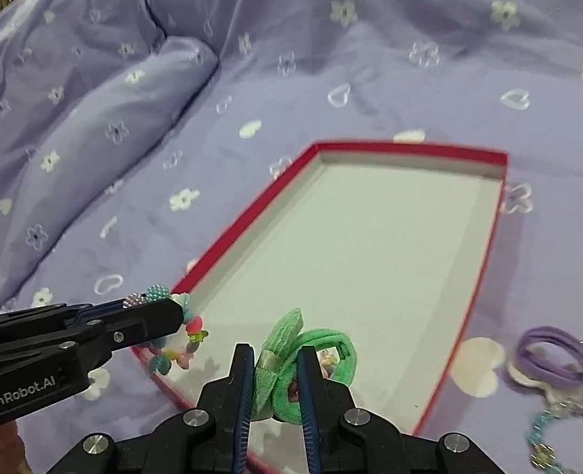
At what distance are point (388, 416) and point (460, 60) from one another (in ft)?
1.398

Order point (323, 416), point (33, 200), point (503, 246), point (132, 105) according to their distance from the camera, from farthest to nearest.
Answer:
point (132, 105) → point (33, 200) → point (503, 246) → point (323, 416)

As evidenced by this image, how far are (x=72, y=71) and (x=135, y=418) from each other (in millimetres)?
786

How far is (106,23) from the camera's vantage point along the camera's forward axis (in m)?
0.641

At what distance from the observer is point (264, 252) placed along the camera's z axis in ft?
0.964

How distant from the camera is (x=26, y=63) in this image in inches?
19.91

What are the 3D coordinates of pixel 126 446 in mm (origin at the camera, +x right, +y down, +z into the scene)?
(-40, 51, 62)

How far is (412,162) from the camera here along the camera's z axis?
30.3 cm

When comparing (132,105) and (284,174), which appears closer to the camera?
(284,174)

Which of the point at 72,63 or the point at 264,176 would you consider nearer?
the point at 264,176

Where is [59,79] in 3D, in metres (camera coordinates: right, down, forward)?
(-0.531, -0.389, 0.573)

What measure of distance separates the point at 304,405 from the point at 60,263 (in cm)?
50.3

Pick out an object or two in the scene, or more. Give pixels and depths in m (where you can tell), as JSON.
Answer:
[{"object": "purple hair tie", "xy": [552, 357]}, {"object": "pastel bead bracelet", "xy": [578, 443]}, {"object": "bow", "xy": [275, 345], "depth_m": 0.116}]

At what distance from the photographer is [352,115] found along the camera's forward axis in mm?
406

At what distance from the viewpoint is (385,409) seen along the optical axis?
0.156 m

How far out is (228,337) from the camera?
23.6 cm

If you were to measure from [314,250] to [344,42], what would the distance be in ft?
1.171

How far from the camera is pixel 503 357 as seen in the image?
150mm
